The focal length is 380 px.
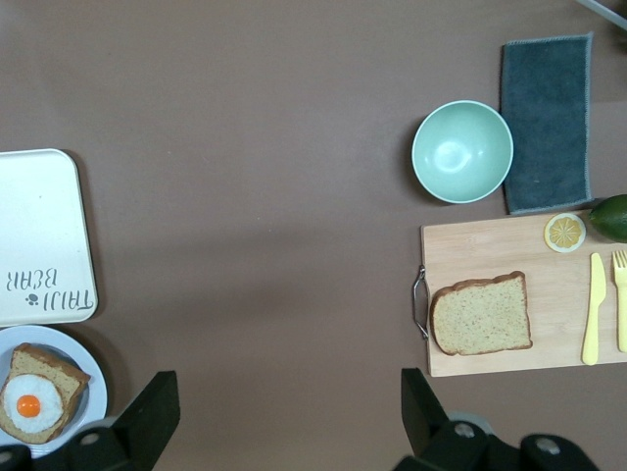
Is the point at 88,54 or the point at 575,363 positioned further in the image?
the point at 575,363

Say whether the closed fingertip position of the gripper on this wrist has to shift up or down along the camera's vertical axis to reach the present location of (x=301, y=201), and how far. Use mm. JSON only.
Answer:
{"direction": "up", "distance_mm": 112}

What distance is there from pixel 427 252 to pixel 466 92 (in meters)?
0.236

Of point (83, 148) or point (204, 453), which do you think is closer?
point (83, 148)

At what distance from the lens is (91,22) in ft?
1.760

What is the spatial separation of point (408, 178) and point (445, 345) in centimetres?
25.8

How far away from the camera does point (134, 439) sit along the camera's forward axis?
114mm

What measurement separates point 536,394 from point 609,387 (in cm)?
11.3

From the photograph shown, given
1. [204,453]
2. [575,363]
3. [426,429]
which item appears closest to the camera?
[426,429]

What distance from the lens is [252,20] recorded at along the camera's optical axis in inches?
20.92

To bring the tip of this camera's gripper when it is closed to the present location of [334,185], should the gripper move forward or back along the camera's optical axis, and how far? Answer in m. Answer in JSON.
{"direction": "forward", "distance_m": 0.396}

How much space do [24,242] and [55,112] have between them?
20.5 centimetres

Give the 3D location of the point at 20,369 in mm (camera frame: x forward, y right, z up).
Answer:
(561, -441, -197)

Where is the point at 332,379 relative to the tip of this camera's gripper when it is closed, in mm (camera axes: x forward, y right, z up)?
(433, 38, -164)

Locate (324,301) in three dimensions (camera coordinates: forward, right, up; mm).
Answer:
(582, 14, -99)

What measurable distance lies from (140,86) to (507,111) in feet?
1.739

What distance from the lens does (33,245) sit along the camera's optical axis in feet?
1.899

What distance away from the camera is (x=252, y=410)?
1.991 ft

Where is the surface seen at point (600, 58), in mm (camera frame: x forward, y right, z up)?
(529, 400, 251)

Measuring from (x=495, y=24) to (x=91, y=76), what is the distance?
0.582 metres

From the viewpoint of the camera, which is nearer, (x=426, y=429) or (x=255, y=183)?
(x=426, y=429)

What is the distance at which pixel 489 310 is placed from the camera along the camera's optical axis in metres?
0.552

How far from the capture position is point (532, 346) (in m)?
0.575

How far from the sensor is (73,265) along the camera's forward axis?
580 millimetres

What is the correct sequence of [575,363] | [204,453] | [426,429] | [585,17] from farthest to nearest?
[204,453] > [575,363] > [585,17] > [426,429]

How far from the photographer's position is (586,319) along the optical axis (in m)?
0.568

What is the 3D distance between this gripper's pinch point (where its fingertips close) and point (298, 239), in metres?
0.411
